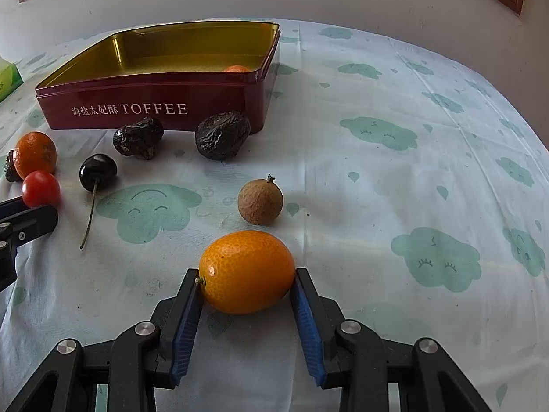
> To push the orange @ (246, 269) closer to the red tomato @ (41, 188), which way in the camera image should the gripper shove it, left or right?
Left
> The arm nudges the orange @ (246, 269) directly toward the red tomato @ (41, 188). In which image direction does the orange @ (246, 269) move, left or right?
Left
